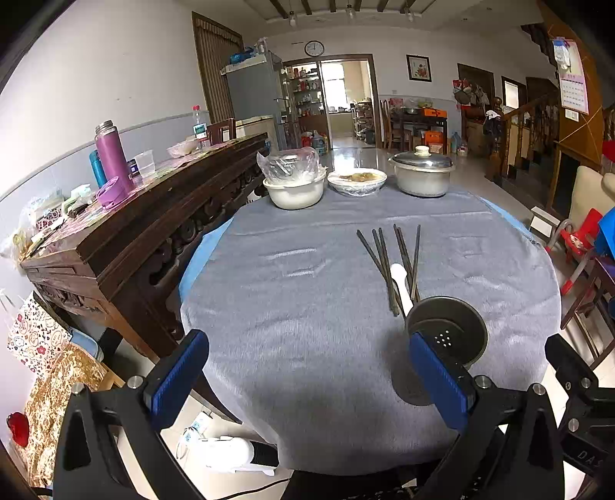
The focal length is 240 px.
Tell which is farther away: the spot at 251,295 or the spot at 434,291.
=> The farther one is the spot at 251,295.
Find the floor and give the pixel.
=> 357,153
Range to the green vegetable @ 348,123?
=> The camera can't see the green vegetable from here.
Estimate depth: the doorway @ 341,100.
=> 12.9 ft.
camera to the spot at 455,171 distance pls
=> The depth is 8.9 ft.
